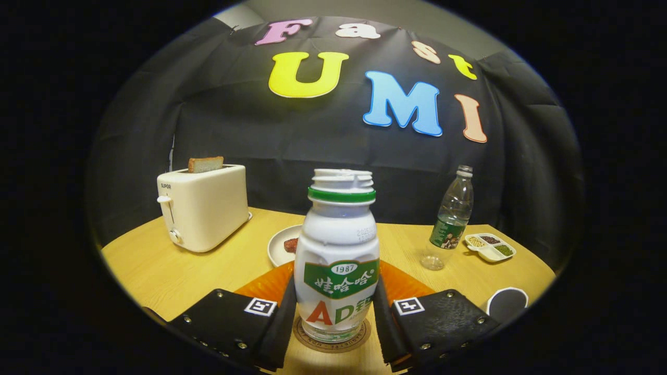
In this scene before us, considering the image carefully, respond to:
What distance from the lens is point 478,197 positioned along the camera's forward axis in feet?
2.02

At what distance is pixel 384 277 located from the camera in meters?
0.11

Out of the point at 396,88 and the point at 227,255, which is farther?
the point at 396,88

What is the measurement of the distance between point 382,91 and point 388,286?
2.225 feet

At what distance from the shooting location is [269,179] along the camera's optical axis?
555mm

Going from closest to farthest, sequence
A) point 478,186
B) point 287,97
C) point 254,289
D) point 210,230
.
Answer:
point 254,289 → point 210,230 → point 287,97 → point 478,186

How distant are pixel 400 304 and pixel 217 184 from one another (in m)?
0.34

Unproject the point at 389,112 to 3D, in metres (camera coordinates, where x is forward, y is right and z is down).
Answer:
(0.537, 0.184, -0.342)

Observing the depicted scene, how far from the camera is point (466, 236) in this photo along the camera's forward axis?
0.36 m

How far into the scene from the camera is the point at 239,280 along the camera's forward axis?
0.20 m

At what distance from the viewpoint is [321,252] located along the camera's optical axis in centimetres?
8.6

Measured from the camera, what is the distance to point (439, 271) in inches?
9.72

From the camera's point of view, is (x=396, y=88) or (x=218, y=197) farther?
(x=396, y=88)

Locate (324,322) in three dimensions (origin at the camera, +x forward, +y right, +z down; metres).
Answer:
(0.091, -0.011, 0.109)

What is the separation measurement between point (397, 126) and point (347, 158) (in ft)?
0.77

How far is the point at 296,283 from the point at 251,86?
29.12 inches

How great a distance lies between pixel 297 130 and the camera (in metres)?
0.53

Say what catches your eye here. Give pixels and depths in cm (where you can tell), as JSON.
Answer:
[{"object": "white bottle", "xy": [338, 260], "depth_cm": 8.4}, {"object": "cup", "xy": [507, 302]}, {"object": "bench", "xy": [156, 270]}, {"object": "toaster", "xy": [203, 209], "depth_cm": 22.4}, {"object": "round coaster", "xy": [332, 347]}]
